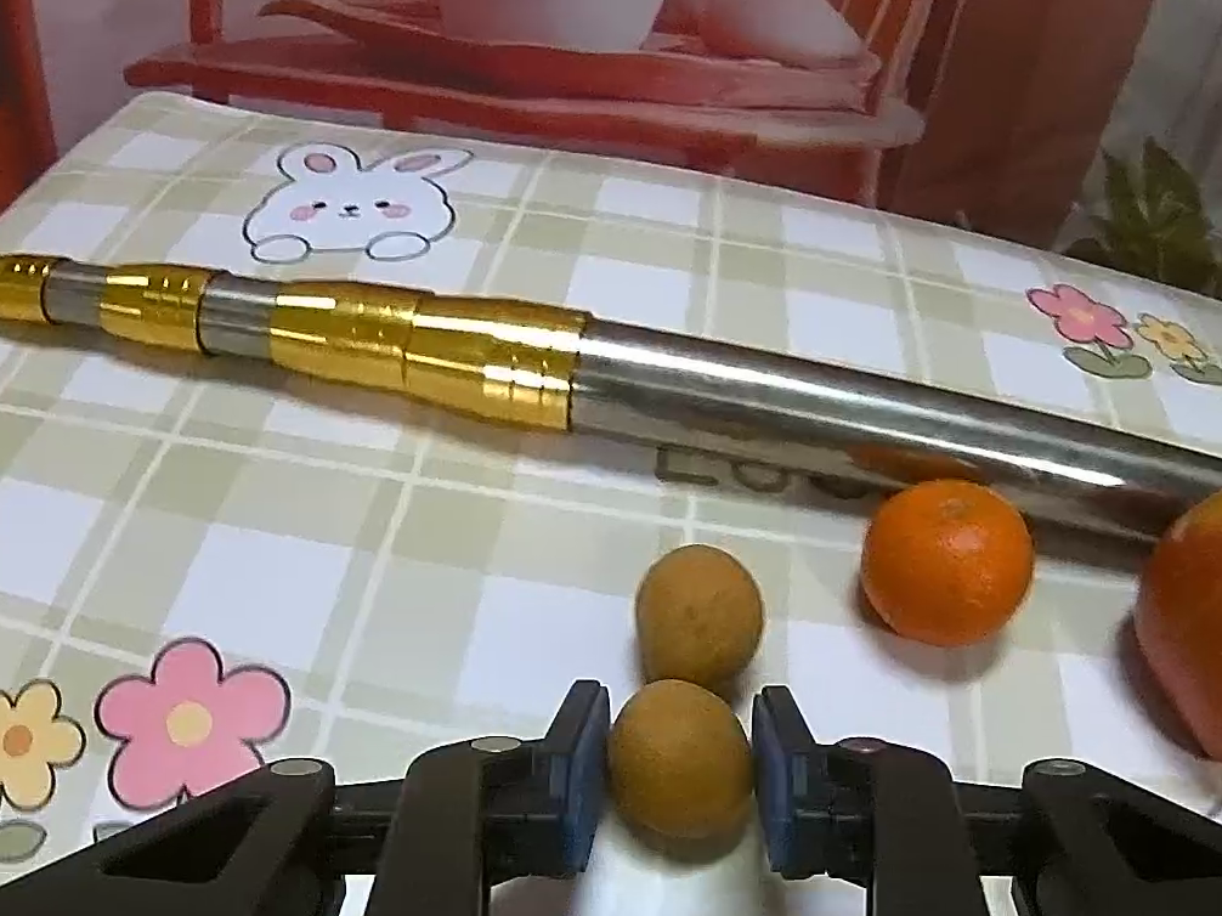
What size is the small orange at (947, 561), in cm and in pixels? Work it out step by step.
Actual size ≈ 3.5 cm
Edges: (927, 643), (967, 482)
Size in pixels = √((967 - 927)² + (643 - 482)²) = 166 px
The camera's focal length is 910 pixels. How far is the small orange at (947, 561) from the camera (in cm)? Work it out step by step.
Distance = focal length × actual size / size in pixels = 910 × 3.5 / 166 = 19.2 cm
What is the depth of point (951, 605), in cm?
17.6
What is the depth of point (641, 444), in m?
0.212
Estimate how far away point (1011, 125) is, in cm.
47.2
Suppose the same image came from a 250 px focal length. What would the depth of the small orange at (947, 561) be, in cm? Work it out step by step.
Distance = focal length × actual size / size in pixels = 250 × 3.5 / 166 = 5.3 cm
